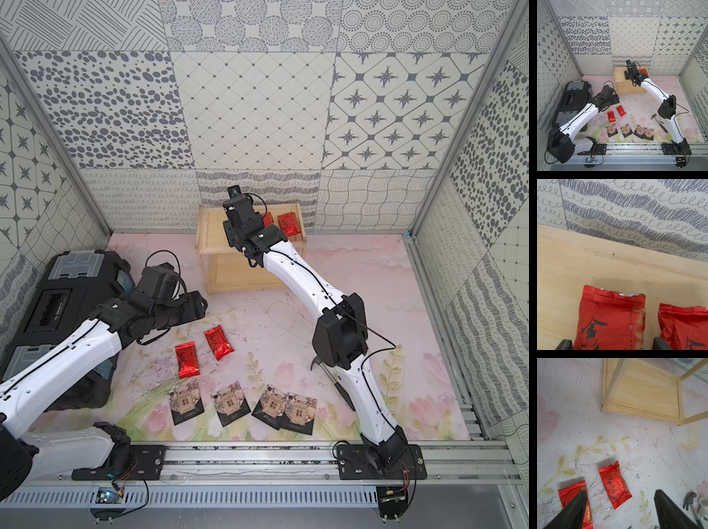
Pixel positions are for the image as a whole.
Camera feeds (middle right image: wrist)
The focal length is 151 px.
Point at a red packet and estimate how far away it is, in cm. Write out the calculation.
Position in the image: (607, 315)
Edge pixels: (574, 342), (643, 342)
Span in the image = 643 - 574 = 69 px
True span ~ 4.2 cm
Distance = focal length * true span / span in the image = 151 * 4.2 / 69 = 9.2 cm
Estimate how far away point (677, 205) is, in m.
0.26
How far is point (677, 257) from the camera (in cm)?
17.0
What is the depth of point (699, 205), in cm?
24.5
